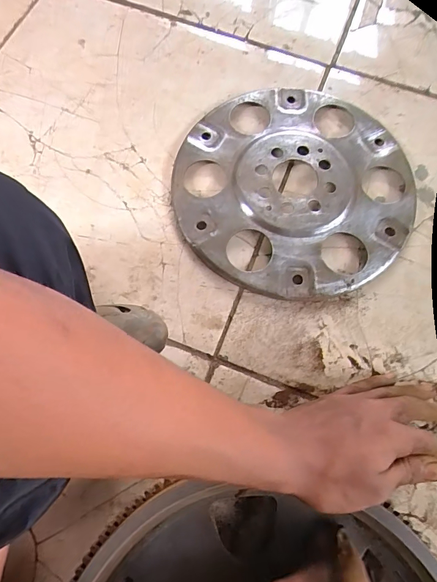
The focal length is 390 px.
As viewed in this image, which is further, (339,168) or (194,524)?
(339,168)

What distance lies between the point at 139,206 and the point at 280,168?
16.2 centimetres

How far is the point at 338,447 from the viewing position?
27.0cm

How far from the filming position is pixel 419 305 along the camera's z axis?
38.9 cm

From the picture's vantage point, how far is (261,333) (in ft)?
1.26

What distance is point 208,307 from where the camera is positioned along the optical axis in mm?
394

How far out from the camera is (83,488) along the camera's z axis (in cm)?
34.6

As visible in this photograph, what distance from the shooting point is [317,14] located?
62.4 centimetres

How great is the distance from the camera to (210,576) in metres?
0.30

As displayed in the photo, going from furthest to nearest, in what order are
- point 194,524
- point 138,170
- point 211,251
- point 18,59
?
point 18,59, point 138,170, point 211,251, point 194,524

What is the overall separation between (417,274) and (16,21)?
1.976 ft

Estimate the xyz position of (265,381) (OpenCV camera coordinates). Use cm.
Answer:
(4.5, 8.7, 37.0)

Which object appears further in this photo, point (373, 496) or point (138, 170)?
point (138, 170)

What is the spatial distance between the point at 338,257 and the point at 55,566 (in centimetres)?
38.2

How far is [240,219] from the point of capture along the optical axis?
0.41m

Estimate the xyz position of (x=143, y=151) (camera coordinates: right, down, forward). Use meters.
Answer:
(-0.088, -0.164, 0.453)

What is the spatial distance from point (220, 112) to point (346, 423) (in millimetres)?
357

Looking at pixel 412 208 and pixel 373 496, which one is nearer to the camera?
pixel 373 496

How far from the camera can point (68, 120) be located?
0.47m

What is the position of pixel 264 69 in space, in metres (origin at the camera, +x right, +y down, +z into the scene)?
(0.057, -0.273, 0.477)

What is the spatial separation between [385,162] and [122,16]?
0.39 metres

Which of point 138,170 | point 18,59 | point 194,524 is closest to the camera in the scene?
point 194,524

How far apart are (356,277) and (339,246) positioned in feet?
0.13
